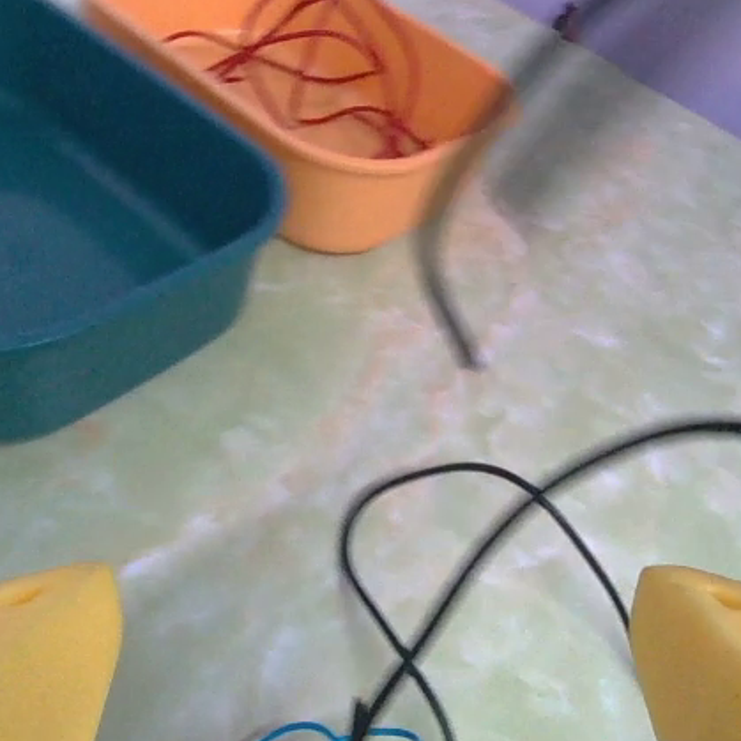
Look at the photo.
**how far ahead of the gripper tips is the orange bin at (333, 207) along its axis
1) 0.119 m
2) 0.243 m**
2

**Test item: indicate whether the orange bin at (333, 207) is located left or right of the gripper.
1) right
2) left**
2

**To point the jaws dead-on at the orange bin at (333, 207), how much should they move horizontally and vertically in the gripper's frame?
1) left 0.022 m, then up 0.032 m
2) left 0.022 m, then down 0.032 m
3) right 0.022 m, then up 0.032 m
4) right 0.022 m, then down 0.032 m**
2

